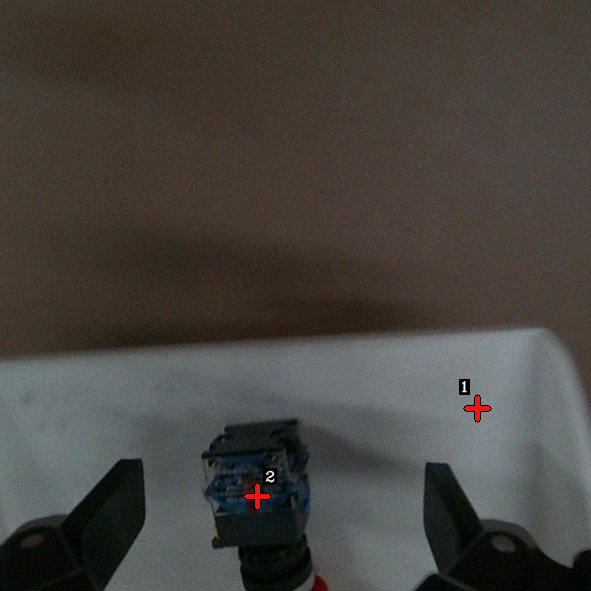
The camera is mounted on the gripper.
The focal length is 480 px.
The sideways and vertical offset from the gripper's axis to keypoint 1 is 0.08 metres right and 0.00 metres up.
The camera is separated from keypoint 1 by 0.21 metres.
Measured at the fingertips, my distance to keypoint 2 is 0.04 metres.
